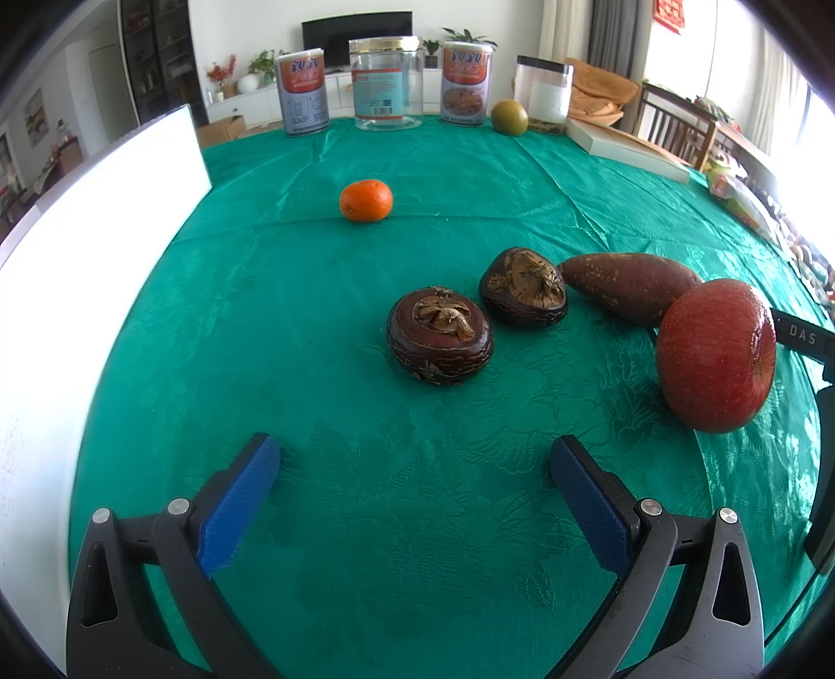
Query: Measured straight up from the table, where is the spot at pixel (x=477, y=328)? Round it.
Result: It's 0.02 metres up.
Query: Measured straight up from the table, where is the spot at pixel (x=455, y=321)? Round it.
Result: It's 0.02 metres up.
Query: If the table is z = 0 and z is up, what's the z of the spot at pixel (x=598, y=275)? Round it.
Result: It's 0.02 metres up.
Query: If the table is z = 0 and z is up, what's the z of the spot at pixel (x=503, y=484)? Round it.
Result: Its height is 0.00 metres.
